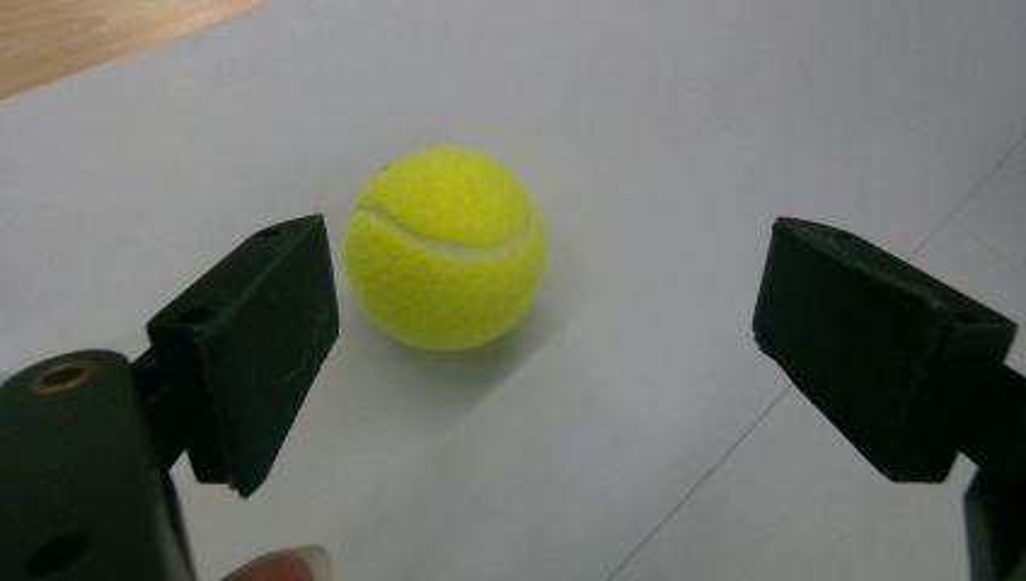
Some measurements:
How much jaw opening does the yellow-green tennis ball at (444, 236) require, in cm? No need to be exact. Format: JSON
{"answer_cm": 6}
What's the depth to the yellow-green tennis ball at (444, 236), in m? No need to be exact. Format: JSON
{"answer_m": 0.15}
